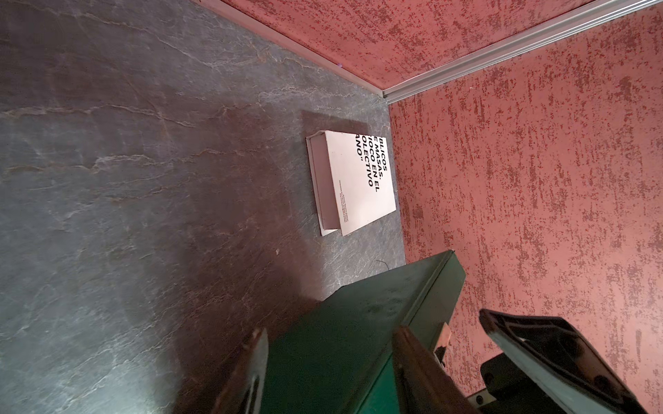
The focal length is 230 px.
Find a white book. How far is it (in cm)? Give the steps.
Position in the image: (348, 158)
Endpoints: (345, 133), (359, 227)
Size in the image = √((359 − 345)² + (227 − 133)²) = 95 px
True size ≈ 15.4 cm
Depth = focal length × true size / size in the image = 230 × 15.4 / 95 = 37.3 cm
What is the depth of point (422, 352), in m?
0.07
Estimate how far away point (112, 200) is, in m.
0.19
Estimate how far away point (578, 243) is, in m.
0.51
